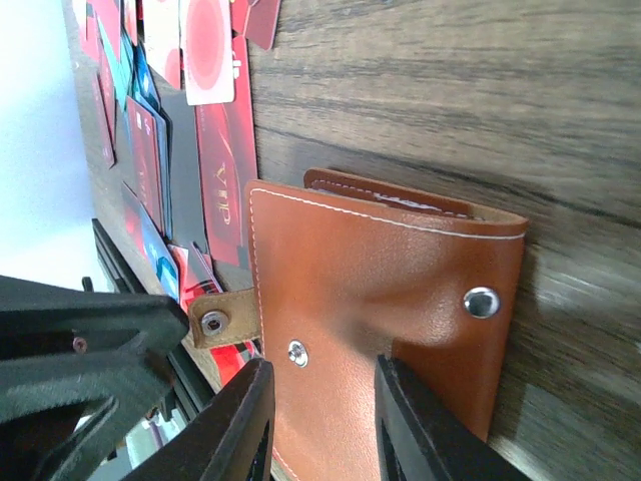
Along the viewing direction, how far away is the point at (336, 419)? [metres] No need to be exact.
About 0.12 metres
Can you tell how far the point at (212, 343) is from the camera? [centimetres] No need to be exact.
About 14 centimetres
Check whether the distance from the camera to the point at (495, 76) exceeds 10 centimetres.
No
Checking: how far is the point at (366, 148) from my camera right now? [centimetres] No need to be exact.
About 11 centimetres
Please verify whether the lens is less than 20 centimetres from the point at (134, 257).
No
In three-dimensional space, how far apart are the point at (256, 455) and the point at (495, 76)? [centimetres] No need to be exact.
About 9 centimetres
